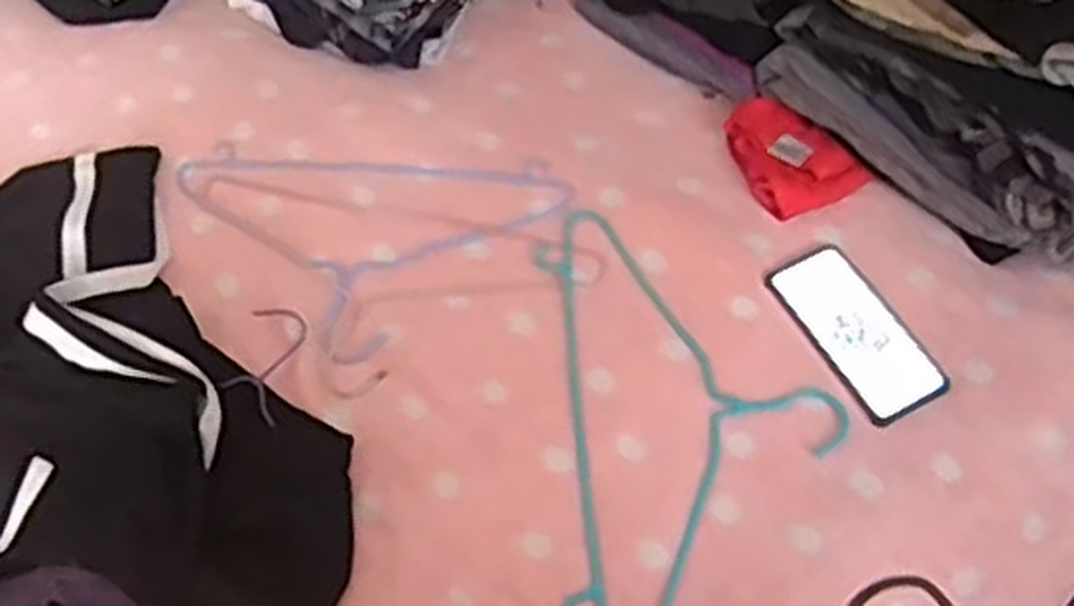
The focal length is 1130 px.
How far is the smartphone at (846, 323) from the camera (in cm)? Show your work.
Edge pixels: (798, 257), (917, 408)
True size across the view: about 16.5 cm
Size in the image = sqrt((917 - 798)^2 + (408 - 257)^2) = 192 px
Depth = focal length * true size / size in the image = 1130 * 16.5 / 192 = 97.1 cm
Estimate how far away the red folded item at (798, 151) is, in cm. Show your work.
Edge pixels: (739, 103), (837, 202)
True size across the view: about 13.0 cm
Size in the image = sqrt((837 - 739)^2 + (202 - 103)^2) = 139 px
Depth = focal length * true size / size in the image = 1130 * 13.0 / 139 = 105.7 cm
